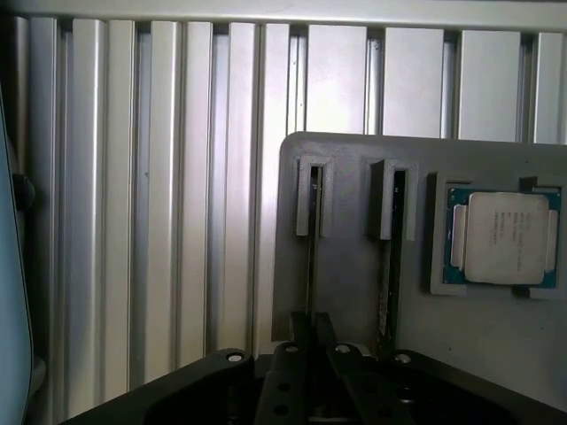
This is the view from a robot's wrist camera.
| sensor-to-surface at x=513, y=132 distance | 178 mm |
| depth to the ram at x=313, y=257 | 171 mm |
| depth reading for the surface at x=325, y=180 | 149 mm |
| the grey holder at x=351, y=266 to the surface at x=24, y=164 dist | 176 mm |
